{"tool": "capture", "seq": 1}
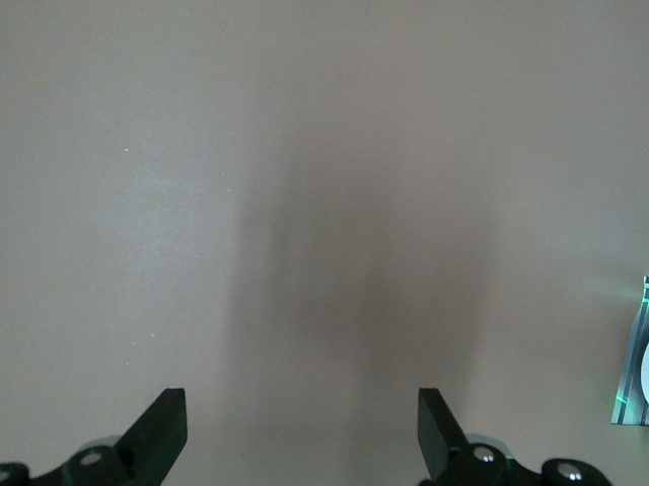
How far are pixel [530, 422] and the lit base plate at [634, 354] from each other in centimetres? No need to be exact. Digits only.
17
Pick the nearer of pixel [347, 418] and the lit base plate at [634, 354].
pixel [347, 418]
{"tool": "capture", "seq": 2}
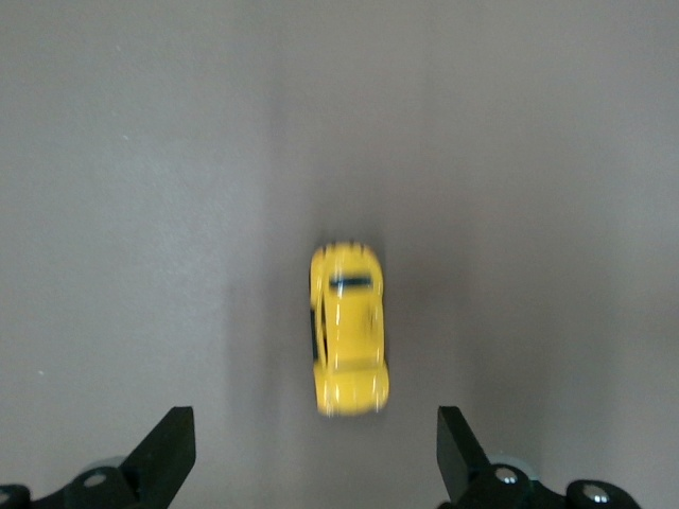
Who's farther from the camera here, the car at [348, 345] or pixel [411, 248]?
pixel [411, 248]
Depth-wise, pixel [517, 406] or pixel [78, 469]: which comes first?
pixel [78, 469]
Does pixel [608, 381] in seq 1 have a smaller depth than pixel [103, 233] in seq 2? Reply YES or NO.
NO.
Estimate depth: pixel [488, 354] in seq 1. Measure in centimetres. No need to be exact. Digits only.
45
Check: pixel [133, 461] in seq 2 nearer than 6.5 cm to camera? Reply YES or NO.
NO.
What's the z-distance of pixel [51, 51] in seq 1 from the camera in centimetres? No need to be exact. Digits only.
32
